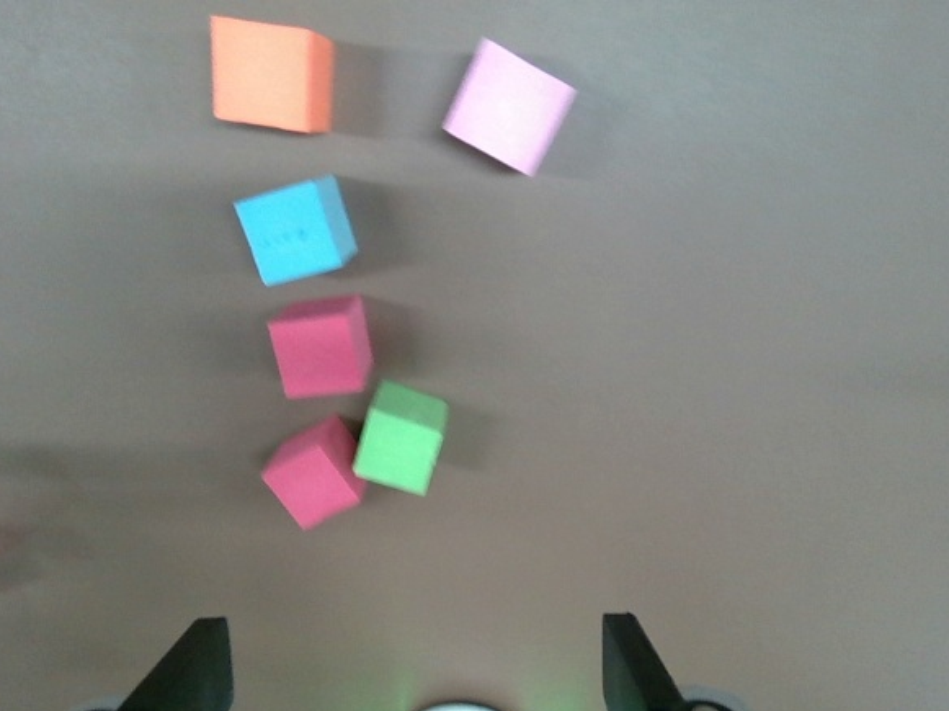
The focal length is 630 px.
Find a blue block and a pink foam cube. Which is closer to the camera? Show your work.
Blue block: pixel (298, 224), depth ≈ 42.5 cm
Pink foam cube: pixel (309, 473), depth ≈ 50.9 cm
Depths: 42.5 < 50.9
Answer: blue block
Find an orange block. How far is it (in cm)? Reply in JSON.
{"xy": [271, 69], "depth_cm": 39.3}
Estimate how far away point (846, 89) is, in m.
0.43
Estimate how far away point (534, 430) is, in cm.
54.8
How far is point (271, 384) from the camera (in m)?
0.55
